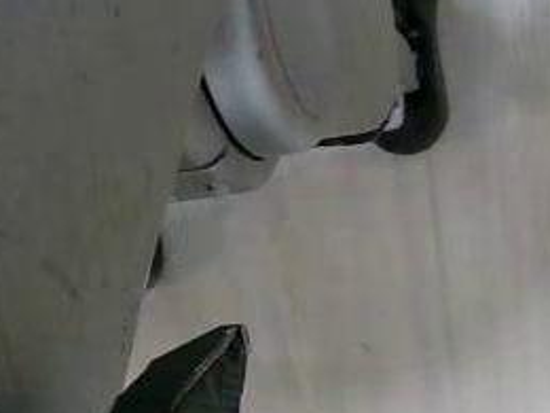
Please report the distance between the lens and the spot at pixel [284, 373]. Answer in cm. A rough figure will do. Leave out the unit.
64
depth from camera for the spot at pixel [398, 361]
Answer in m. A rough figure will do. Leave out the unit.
0.62
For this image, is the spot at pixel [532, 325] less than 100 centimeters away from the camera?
Yes
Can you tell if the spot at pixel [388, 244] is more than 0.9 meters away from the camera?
No
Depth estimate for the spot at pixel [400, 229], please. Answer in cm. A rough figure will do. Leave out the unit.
59
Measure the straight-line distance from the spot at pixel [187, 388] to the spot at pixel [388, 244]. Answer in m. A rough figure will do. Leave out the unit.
0.52
